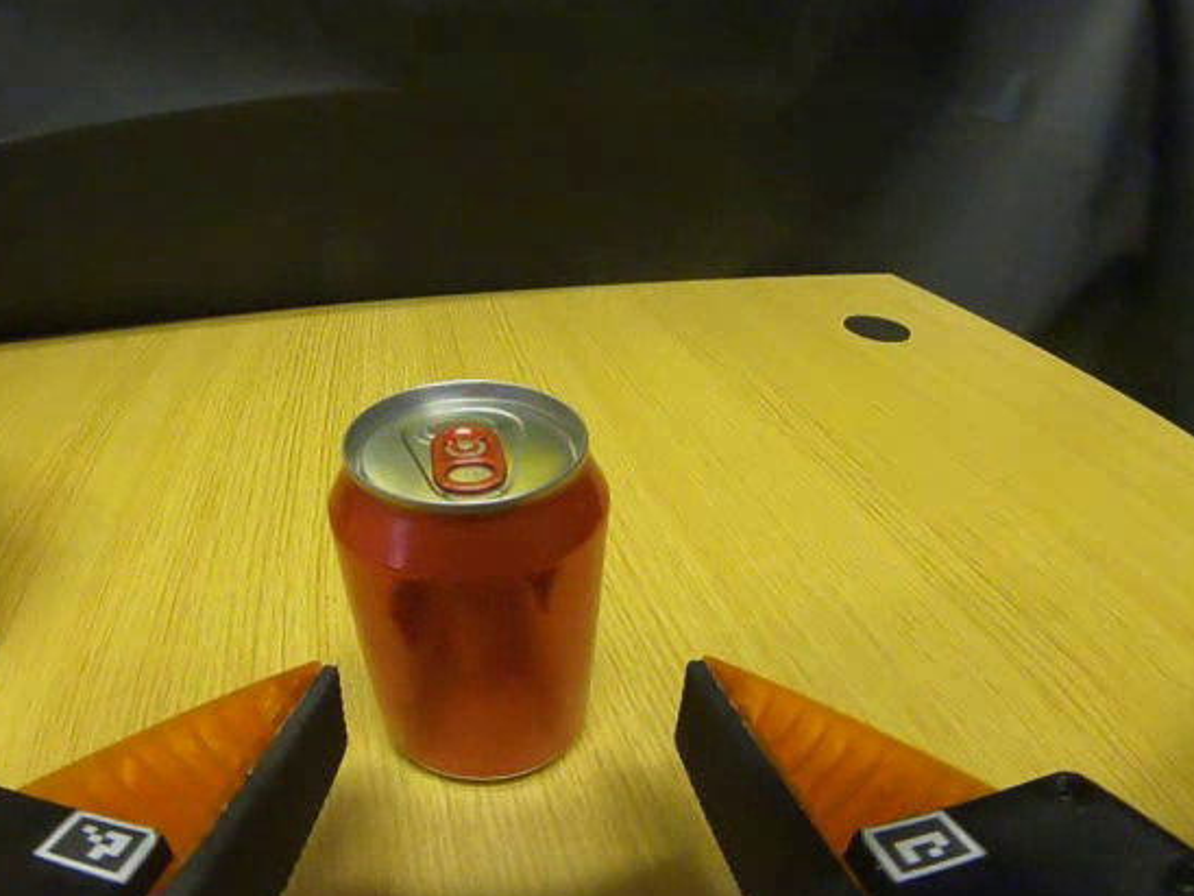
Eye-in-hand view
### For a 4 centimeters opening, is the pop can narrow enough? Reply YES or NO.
NO.

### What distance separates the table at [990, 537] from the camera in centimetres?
24.5 centimeters from the camera.

